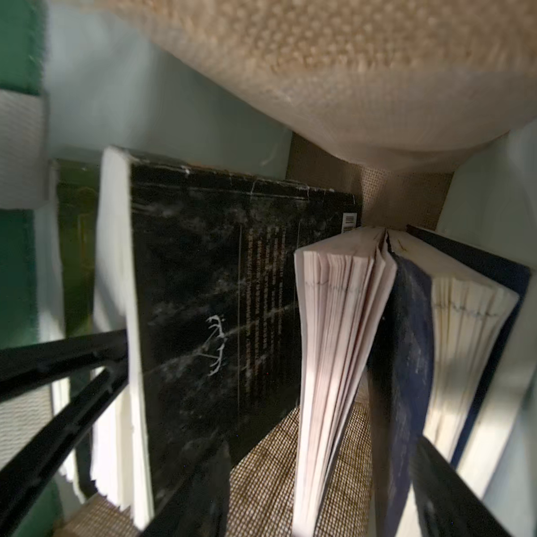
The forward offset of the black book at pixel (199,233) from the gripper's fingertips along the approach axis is 5.1 centimetres.
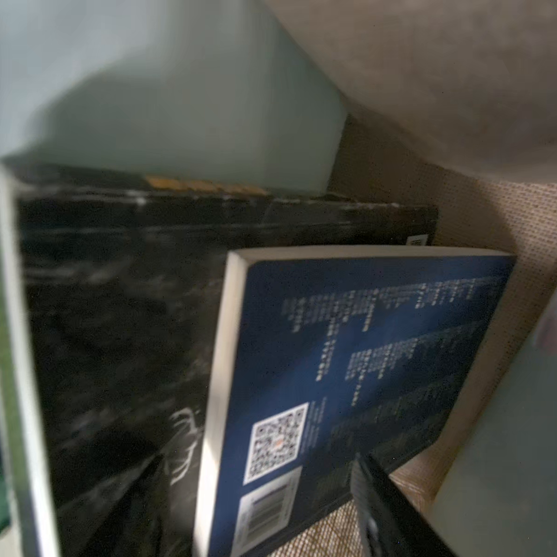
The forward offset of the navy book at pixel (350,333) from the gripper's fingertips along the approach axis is 3.3 centimetres.
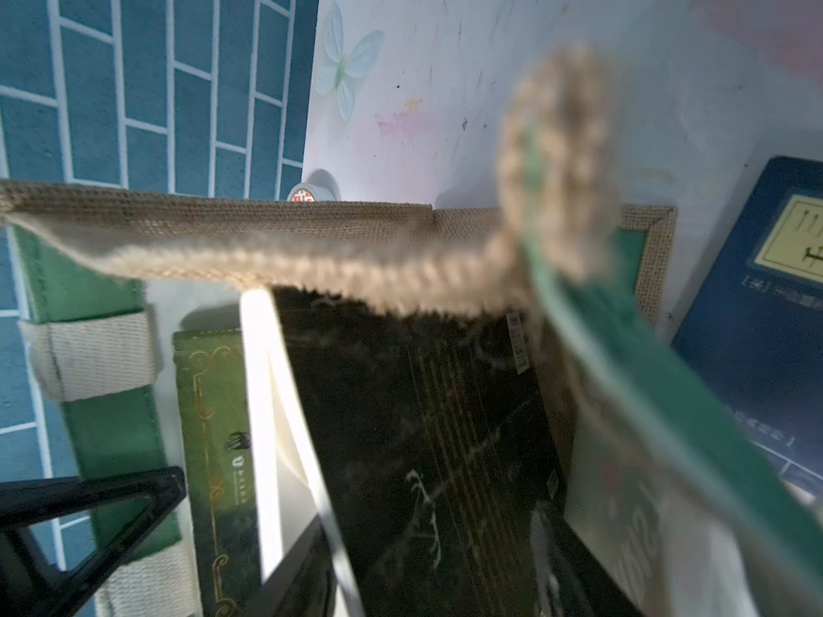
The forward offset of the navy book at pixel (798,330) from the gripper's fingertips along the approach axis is 7.8 centimetres.
